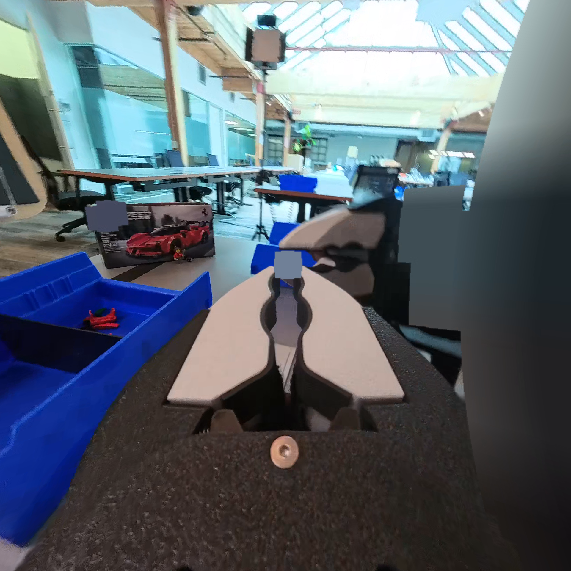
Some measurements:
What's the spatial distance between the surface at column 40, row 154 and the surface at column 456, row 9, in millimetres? Around 5799 millimetres, point to point.
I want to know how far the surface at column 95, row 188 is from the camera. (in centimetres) 351.7 centimetres or so.
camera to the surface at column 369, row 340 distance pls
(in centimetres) I'd say 8.1 centimetres.
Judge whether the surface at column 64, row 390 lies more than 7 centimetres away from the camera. yes
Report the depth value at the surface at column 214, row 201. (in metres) Its depth is about 4.334 metres.
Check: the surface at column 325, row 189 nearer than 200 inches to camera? yes
